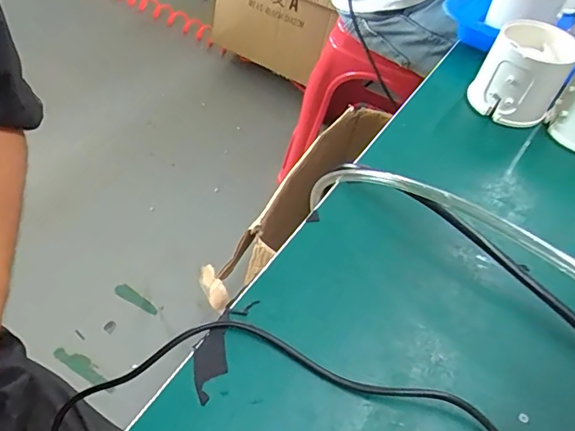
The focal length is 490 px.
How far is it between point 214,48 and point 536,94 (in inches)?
57.53

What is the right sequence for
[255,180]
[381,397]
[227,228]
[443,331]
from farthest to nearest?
1. [255,180]
2. [227,228]
3. [443,331]
4. [381,397]

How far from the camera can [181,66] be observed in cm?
168.0

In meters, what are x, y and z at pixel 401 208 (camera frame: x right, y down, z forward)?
(0.066, -0.004, 0.292)

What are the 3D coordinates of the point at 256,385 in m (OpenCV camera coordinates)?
(-0.014, 0.073, 0.216)

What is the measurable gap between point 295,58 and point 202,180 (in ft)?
1.595

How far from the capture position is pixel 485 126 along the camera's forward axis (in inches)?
13.94

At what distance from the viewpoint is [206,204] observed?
1.258m

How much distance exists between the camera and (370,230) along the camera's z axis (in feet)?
0.923

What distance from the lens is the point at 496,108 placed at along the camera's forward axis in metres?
0.354

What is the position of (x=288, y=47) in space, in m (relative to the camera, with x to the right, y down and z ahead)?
(0.002, -0.509, 1.480)

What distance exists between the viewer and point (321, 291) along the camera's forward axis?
25.2cm

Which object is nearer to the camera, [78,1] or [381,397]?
[381,397]

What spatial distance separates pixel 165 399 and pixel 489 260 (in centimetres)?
18.1

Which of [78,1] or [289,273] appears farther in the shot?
[78,1]

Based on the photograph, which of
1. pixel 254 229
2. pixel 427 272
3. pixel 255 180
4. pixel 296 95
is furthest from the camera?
pixel 296 95

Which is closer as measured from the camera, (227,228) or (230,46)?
(227,228)

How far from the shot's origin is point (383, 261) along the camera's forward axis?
0.883 ft

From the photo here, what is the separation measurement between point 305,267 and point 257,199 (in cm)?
100.3

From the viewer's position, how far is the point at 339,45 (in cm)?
102.6

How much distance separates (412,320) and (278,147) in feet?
3.828

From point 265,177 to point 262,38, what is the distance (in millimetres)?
461

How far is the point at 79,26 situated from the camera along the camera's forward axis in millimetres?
1707
